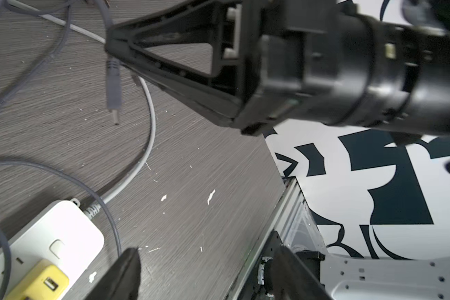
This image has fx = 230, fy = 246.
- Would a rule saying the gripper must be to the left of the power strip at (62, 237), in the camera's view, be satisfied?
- No.
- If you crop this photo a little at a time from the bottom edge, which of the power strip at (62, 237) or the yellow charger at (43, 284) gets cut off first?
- The yellow charger.
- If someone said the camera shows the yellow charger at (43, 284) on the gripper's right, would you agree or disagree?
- Disagree.
